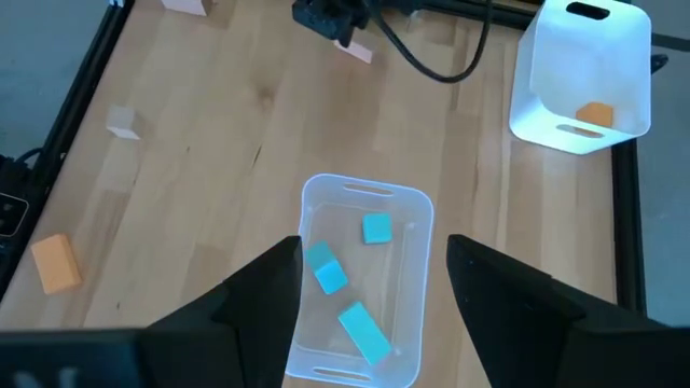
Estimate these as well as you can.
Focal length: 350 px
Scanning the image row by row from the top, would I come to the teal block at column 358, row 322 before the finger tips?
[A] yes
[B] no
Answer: B
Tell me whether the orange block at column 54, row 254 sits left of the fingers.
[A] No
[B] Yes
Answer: B
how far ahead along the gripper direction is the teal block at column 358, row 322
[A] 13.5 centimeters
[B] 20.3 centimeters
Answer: B
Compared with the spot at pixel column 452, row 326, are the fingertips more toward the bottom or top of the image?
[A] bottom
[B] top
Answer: B
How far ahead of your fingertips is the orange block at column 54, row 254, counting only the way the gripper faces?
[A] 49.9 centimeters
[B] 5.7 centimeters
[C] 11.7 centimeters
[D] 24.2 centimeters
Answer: D
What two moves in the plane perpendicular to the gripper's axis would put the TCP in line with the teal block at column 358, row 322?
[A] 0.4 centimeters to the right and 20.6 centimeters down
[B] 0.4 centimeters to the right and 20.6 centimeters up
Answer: A
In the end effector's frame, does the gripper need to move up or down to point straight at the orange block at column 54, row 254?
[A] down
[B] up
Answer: A
